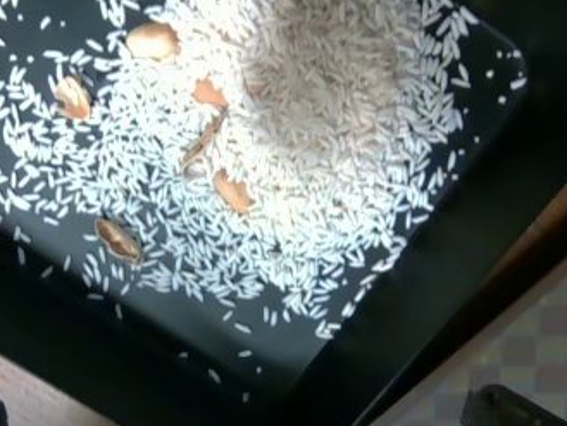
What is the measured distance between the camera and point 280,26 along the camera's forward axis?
18.4cm

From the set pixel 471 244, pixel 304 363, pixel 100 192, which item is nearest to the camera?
pixel 471 244

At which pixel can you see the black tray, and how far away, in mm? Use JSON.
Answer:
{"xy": [564, 81], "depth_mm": 181}

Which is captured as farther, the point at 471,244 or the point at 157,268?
the point at 157,268

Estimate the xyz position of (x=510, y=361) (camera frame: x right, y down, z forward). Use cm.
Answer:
(8.7, 5.7, 22.4)

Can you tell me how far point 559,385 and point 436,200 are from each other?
9.1cm

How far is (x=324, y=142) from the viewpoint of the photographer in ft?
0.64

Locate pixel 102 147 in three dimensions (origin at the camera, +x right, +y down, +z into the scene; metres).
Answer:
(-0.066, -0.024, 0.200)

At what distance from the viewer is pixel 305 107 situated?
0.626ft

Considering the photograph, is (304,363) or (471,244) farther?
(304,363)

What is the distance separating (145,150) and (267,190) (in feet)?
0.15

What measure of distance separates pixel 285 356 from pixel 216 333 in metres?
0.03

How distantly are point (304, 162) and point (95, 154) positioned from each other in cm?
7.6

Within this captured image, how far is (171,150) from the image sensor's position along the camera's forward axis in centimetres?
20.0

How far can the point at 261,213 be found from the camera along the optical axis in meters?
0.21

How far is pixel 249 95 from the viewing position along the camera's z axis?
0.623 ft

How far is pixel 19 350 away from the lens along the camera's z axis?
18.4 centimetres

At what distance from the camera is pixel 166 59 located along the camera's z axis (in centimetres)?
18.9
